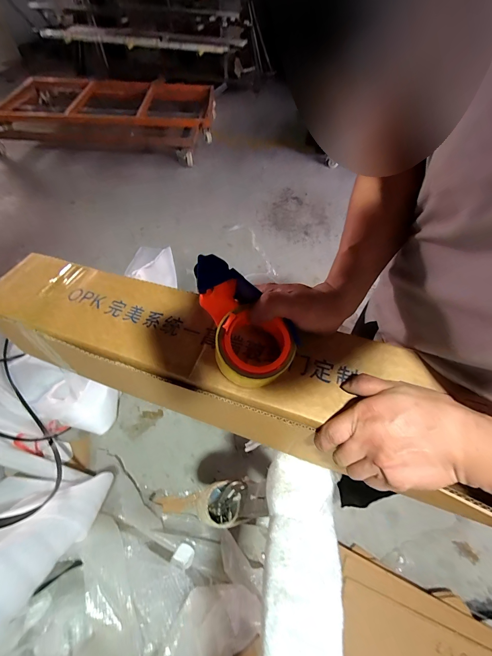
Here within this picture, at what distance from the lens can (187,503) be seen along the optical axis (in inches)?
42.50

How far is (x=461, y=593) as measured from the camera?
0.969 metres

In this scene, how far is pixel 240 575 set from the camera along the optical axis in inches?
37.28

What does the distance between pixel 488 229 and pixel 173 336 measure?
333mm

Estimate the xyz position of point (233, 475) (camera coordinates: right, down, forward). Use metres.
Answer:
(-0.051, 0.612, 1.192)

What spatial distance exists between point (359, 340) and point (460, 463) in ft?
0.518

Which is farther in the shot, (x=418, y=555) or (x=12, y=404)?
(x=12, y=404)

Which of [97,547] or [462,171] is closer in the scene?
[462,171]

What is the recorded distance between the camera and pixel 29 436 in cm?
118.7

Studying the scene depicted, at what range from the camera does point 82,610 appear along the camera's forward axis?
852 millimetres

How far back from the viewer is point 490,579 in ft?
3.294

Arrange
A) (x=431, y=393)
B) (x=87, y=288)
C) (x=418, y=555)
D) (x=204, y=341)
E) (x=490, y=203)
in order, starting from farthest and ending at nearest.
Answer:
(x=418, y=555), (x=87, y=288), (x=204, y=341), (x=431, y=393), (x=490, y=203)

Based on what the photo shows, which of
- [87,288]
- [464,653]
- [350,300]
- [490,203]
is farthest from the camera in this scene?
[464,653]

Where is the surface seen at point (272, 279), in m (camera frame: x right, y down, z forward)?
(0.172, -0.312, 1.850)

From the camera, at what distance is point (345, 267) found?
0.336 m

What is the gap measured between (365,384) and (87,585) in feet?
3.492

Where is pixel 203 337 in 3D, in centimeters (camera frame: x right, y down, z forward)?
(-5.5, 1.2, 37.7)

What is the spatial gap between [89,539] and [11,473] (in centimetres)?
52.6

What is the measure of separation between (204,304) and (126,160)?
2632 millimetres

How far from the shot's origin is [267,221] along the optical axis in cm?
219.3

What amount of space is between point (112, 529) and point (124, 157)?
8.623 feet

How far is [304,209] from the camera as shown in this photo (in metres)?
2.339
